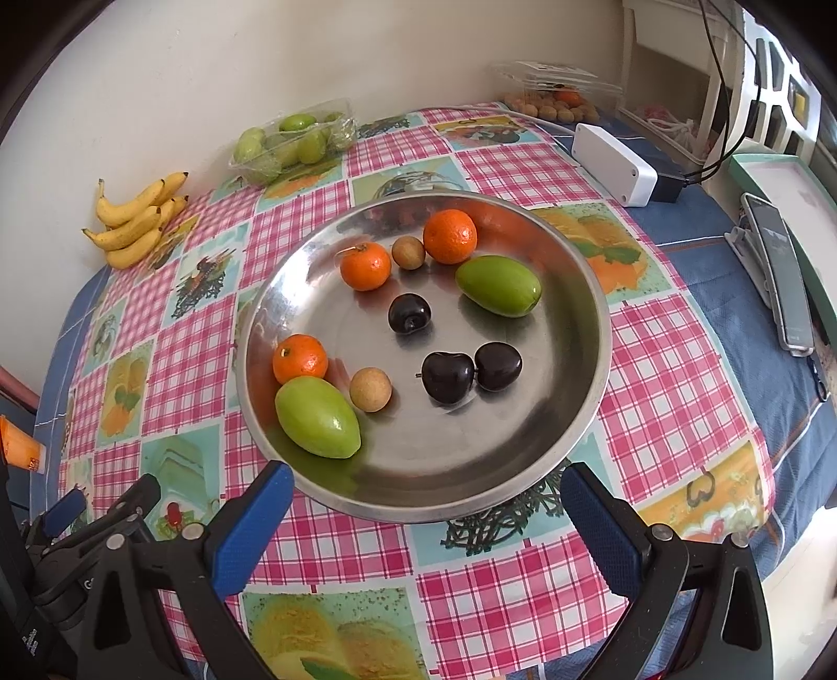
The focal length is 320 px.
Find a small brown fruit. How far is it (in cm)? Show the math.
Pixel: (370, 388)
Endpoints: (354, 374), (386, 405)
Apparent size = √((386 - 354)² + (405 - 374)²) = 45 px
True size ≈ 2.5 cm
Depth = focal length · true size / apparent size = 320 · 2.5 / 45 = 17.8 cm
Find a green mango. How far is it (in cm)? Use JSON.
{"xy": [317, 418], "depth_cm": 16.0}
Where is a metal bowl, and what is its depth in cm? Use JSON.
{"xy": [587, 275], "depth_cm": 17.2}
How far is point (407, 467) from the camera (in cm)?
17.3
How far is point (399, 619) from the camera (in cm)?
13.3
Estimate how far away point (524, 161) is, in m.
0.288
